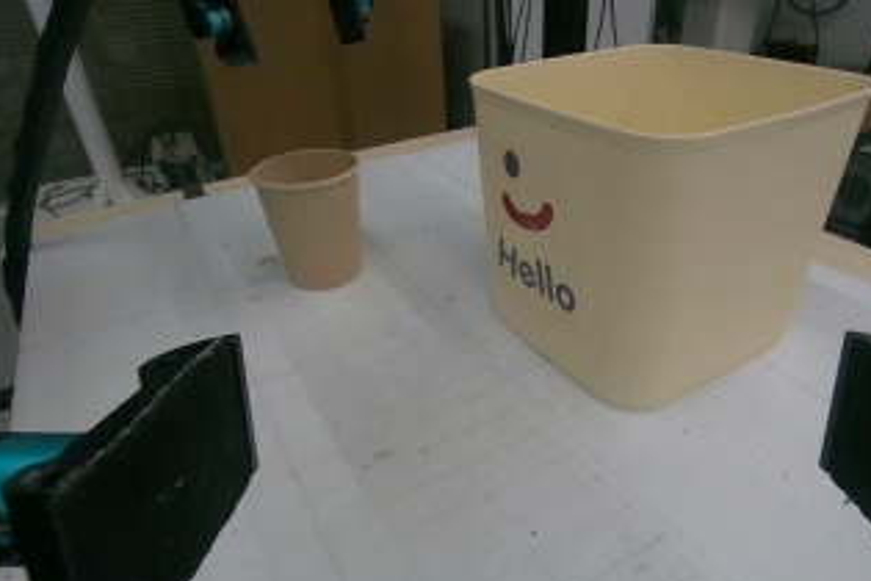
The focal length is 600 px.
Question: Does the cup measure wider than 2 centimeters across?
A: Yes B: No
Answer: A: Yes

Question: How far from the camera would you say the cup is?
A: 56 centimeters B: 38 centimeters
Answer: B: 38 centimeters

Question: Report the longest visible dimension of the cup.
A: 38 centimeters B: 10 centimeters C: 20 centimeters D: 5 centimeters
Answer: B: 10 centimeters

